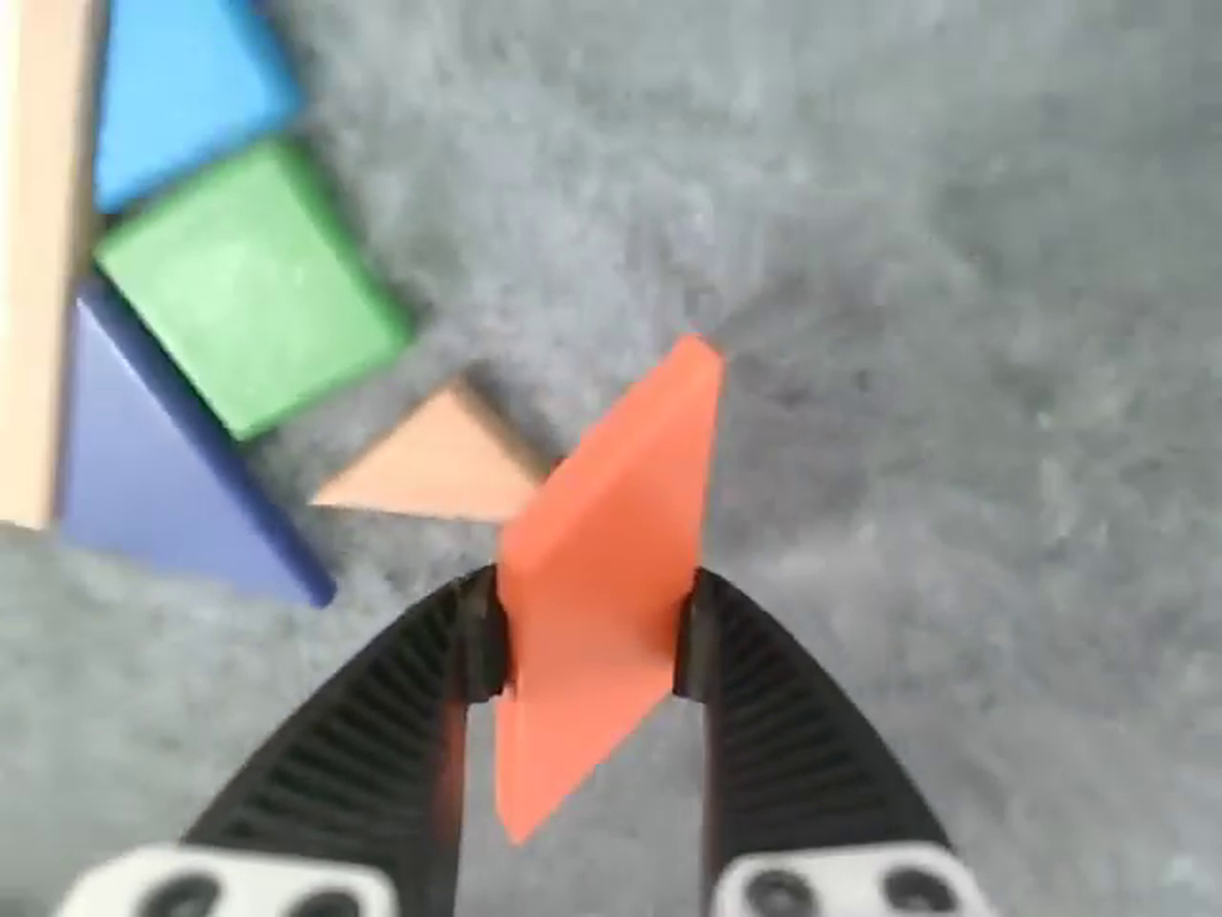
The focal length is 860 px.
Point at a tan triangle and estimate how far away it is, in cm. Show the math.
Position in the image: (436, 469)
Opposite edges: (389, 431), (467, 520)
Size in pixels = sqrt((467 - 389)^2 + (520 - 431)^2) = 118 px
True size: about 2.1 cm
Distance from the camera = focal length * true size / size in pixels = 860 * 2.1 / 118 = 15.3 cm
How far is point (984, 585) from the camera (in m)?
0.164
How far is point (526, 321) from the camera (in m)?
0.143
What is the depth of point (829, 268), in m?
0.138
